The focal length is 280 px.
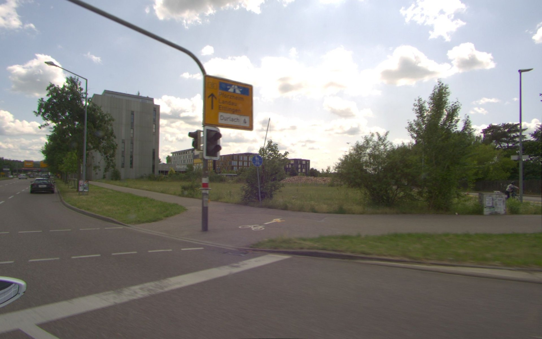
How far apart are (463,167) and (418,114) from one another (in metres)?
3.47

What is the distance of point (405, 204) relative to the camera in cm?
1483

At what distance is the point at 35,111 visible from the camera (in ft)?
85.5

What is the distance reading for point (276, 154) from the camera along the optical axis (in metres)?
17.2

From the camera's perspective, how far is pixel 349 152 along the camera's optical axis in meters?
14.3

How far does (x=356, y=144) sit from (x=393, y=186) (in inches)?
109

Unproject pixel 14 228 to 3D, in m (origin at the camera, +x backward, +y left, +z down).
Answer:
(-8.37, 7.76, 1.57)

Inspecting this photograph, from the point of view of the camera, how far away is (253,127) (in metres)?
9.37

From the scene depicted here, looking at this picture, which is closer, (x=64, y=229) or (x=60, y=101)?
(x=64, y=229)

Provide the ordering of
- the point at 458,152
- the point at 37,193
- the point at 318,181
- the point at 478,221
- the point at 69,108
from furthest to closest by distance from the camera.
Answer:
the point at 318,181 > the point at 69,108 > the point at 37,193 > the point at 458,152 > the point at 478,221

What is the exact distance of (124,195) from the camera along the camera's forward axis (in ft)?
71.8

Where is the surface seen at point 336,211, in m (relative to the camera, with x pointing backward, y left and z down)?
(-13.05, -3.06, 1.65)

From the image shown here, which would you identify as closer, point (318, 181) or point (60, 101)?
point (60, 101)

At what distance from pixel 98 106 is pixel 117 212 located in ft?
64.9

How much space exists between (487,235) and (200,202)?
14290mm

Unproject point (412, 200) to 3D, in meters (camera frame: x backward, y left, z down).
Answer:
(-14.88, -7.57, 1.35)

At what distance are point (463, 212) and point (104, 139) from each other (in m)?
30.9

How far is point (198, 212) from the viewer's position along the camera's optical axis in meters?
12.6

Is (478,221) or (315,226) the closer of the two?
(315,226)

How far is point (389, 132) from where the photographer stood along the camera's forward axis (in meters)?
14.9

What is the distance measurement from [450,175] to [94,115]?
2990cm

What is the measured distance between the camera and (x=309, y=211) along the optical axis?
13.1m

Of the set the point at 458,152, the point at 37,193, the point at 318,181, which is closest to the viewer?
the point at 458,152
